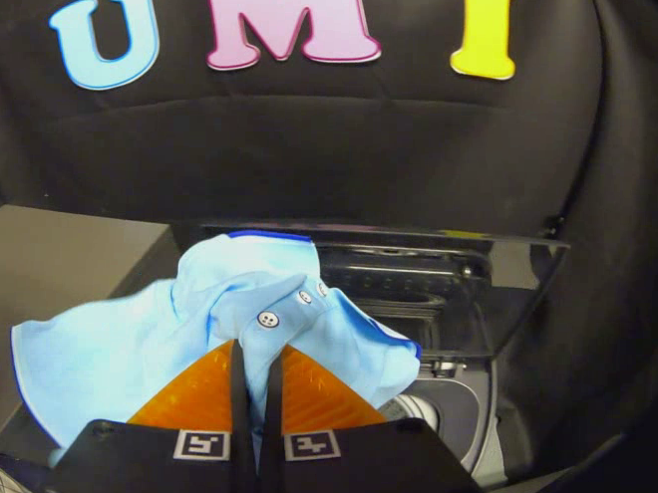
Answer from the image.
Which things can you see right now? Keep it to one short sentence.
I can see a blue buttoned cloth, my gripper's fingers, a dark glossy appliance, a black cloth backdrop and some colourful letters.
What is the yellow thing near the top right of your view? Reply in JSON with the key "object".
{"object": "letter"}
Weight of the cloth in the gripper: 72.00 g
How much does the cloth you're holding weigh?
The cloth weighs 72.00 g.
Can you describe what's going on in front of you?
My gripper is pinching a piece of light blue fabric with buttons and darker blue edging. Behind it is a dark, glossy appliance-like object, and a black cloth with colourful letters hangs at the back.
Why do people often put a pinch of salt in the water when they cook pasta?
Salt in the water seasons the pasta as it cooks.
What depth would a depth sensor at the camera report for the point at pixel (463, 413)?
34.7 centimetres
